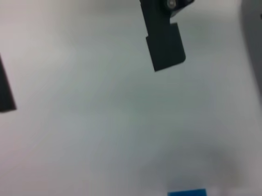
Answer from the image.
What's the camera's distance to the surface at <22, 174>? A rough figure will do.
about 22 centimeters
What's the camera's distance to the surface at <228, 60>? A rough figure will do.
about 27 centimeters
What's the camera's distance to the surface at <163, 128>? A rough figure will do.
about 24 centimeters
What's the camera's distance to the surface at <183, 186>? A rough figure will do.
about 22 centimeters
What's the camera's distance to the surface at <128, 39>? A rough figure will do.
about 27 centimeters
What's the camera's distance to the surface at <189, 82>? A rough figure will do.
about 26 centimeters
